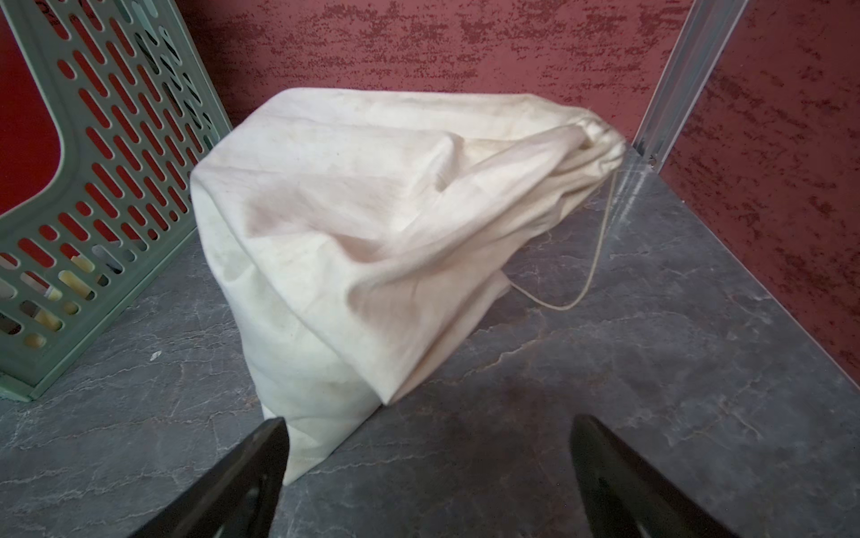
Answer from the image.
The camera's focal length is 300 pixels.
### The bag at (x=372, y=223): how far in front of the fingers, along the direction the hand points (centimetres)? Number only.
5.7

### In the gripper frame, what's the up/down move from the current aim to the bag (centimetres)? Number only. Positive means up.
4.5

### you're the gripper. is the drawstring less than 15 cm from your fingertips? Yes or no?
no

